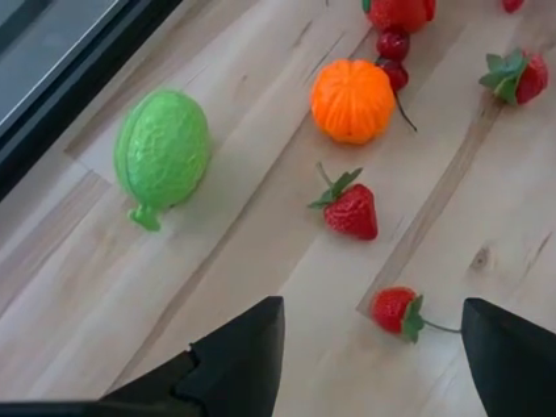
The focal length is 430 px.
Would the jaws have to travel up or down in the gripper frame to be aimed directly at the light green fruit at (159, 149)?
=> It's up.
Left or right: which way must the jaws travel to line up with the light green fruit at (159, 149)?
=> Confirmed: left.
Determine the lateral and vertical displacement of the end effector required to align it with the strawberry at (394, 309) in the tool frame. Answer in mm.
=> It's 22 millimeters to the right and 62 millimeters down.
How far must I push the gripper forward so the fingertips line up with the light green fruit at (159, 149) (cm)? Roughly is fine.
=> Looks like 14 centimeters.
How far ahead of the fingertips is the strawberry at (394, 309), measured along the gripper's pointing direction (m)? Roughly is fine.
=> About 0.11 meters, forward only.
